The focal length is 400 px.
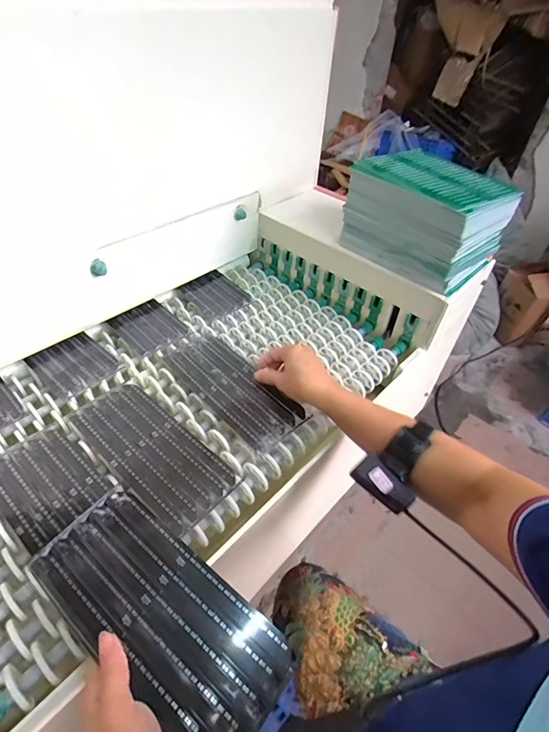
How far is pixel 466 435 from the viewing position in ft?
5.852

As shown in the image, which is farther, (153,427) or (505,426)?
(505,426)

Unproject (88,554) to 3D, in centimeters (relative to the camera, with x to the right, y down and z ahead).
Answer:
(-17.1, 17.3, 36.8)

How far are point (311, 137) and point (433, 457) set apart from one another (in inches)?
27.48

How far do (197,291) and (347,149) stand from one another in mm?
2270

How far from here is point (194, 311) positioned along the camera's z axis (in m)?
0.724

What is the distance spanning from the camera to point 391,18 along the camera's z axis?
212.6cm

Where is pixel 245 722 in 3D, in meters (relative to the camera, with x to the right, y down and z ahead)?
(-0.021, 0.261, 0.292)

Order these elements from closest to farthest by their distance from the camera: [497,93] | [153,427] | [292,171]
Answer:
[153,427] → [292,171] → [497,93]

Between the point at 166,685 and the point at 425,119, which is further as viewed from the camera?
the point at 425,119

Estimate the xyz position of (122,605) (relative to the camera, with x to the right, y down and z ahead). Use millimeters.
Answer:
(-129, 203, 340)

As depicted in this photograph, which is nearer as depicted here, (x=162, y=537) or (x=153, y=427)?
(x=162, y=537)

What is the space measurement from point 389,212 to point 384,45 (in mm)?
2217

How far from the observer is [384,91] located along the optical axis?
2.322 meters

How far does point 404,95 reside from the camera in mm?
2226

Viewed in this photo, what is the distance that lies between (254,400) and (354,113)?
8.223ft

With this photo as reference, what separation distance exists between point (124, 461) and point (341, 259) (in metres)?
0.491

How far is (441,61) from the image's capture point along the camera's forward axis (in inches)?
82.49

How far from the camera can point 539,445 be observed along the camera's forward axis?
65.44 inches

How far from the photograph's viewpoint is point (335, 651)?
57.1cm

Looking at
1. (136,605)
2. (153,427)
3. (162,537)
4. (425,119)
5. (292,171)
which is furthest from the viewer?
(425,119)

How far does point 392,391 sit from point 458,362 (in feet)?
4.133

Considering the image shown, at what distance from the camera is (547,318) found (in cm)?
186.4
